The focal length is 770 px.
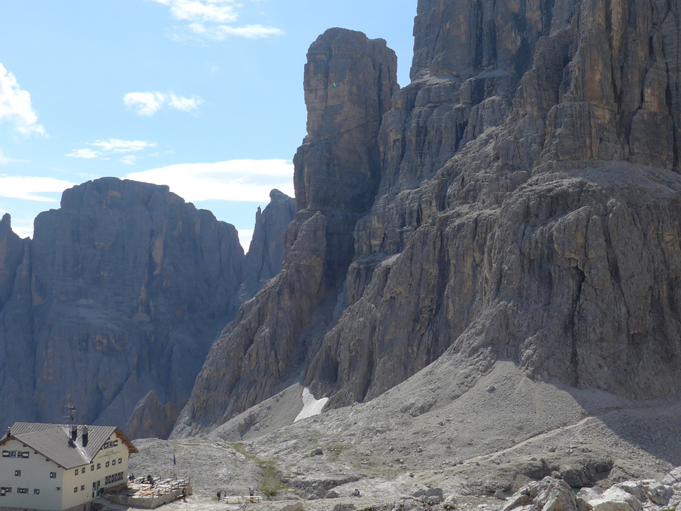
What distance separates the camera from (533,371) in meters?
76.1

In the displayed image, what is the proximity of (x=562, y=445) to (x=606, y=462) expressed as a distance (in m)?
4.36

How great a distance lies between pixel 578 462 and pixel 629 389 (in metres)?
14.9

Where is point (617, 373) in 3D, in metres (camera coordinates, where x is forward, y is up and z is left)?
(74.55, -11.67, -27.25)

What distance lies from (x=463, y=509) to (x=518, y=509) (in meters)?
8.16

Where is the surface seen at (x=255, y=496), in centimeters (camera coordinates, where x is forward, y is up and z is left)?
(6335, -1939, 675)

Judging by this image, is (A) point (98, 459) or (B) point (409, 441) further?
(B) point (409, 441)

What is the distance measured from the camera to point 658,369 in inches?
2957

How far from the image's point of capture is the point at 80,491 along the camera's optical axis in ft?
181

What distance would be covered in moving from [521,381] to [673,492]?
37.0 metres

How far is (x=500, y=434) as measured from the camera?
6938cm

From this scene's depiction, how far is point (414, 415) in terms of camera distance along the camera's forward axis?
80.1 m

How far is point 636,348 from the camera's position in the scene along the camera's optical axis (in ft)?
252

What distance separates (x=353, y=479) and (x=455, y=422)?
1296 cm

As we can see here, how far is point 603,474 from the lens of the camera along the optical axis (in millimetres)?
61363

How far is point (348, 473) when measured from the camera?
67.9 m

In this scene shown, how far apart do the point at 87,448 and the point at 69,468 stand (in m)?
3.64

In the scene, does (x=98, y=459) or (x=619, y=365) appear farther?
(x=619, y=365)

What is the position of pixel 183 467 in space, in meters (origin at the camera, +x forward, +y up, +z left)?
(72.47, -19.48, 14.26)

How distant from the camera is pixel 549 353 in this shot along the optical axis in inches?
3036
